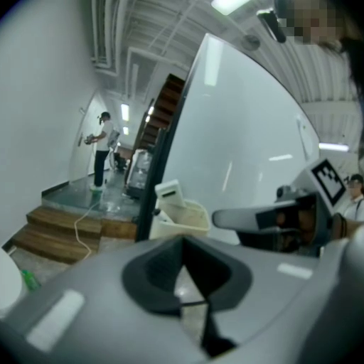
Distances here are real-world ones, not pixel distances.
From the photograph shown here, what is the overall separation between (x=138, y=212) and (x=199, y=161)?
1.593 meters

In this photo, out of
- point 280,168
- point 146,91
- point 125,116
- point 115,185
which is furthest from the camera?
point 125,116

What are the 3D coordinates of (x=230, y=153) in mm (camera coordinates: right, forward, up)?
(150, 313, 88)

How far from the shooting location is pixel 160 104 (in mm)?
1993

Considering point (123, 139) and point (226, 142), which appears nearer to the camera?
point (226, 142)

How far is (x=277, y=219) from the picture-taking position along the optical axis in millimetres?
91

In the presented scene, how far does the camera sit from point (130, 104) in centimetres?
251.4

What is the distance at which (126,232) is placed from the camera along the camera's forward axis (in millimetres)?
1278

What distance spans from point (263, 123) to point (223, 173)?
0.923ft

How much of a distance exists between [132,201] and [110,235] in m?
0.834

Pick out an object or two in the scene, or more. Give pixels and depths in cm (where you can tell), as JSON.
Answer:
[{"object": "holder", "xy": [189, 222], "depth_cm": 25.4}, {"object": "person", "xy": [102, 146]}]

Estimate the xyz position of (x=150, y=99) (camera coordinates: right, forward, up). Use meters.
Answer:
(-0.796, 2.241, 2.062)

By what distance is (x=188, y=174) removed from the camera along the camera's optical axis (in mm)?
295

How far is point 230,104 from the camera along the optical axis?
0.968 feet

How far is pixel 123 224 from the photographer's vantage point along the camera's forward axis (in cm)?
123.8

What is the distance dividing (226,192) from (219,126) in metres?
0.208

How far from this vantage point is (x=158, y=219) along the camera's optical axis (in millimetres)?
189

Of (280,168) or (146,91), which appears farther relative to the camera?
(146,91)
